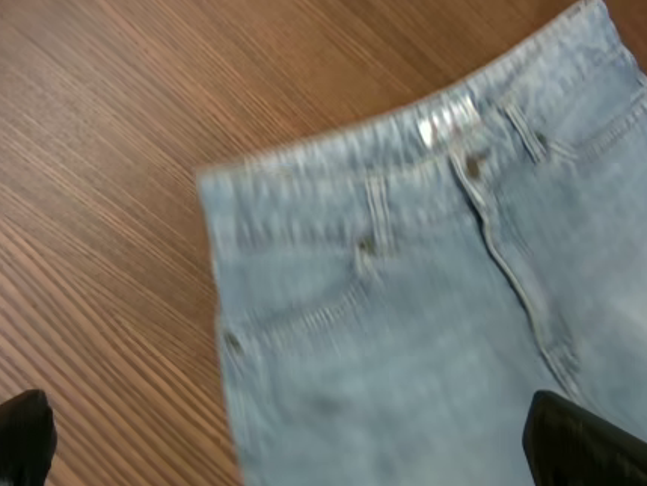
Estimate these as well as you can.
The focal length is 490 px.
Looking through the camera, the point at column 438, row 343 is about 34 centimetres away.
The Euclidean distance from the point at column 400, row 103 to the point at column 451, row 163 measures 6 centimetres.
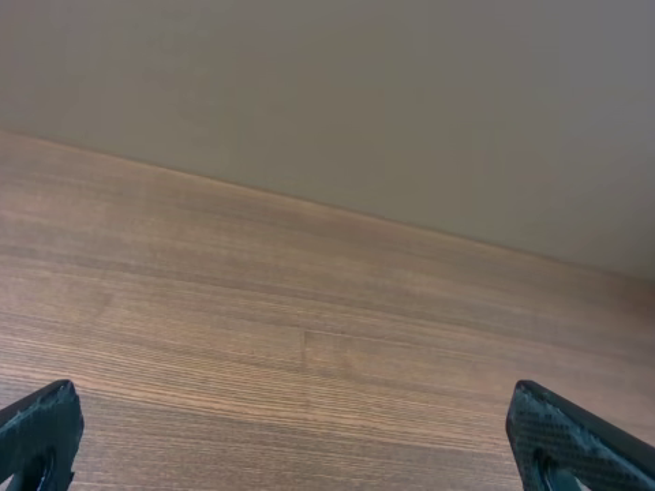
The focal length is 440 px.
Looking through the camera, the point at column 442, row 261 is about 59 centimetres away.
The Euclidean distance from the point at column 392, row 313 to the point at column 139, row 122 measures 39 centimetres.
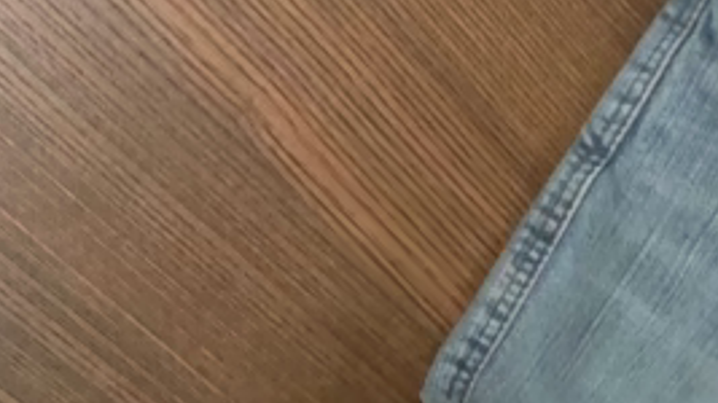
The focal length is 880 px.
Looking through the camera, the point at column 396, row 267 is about 25 centimetres away.
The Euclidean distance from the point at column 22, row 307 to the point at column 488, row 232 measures 13 centimetres.
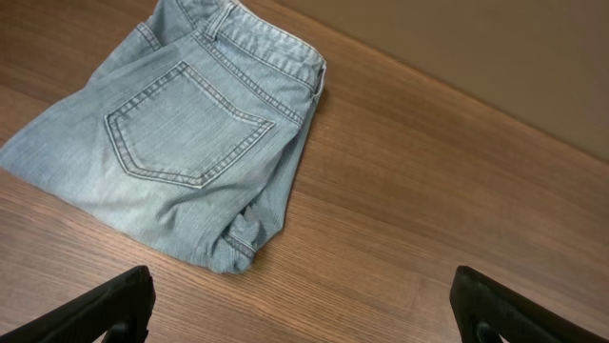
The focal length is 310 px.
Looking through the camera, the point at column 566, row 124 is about 44 centimetres away.
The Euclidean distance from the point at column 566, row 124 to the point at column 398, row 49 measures 27 centimetres.
